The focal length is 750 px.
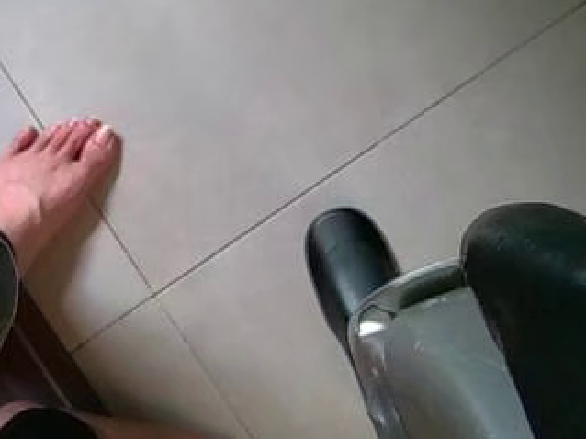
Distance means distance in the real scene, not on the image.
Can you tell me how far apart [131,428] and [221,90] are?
12.33 inches

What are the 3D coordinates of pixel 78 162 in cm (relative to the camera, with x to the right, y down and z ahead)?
(-19.5, -5.2, 66.1)

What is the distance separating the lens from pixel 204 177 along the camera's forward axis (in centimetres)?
67.9

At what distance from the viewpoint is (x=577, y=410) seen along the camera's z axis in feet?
0.27

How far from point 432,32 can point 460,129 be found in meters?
0.09

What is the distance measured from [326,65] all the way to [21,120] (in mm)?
287

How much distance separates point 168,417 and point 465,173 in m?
0.35

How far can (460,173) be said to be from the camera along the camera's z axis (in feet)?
2.21

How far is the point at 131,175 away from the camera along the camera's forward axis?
0.68 m

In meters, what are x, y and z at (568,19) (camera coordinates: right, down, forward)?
(0.232, -0.171, 0.663)

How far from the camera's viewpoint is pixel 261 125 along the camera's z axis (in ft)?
2.21

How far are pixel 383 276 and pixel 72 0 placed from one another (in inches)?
14.68

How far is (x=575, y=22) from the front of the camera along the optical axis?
2.177 ft

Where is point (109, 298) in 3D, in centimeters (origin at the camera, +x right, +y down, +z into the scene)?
(-17.2, 7.4, 69.0)

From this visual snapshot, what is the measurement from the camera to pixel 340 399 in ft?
2.27

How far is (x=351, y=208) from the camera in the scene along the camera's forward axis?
0.68 metres

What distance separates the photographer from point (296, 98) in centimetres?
67.2
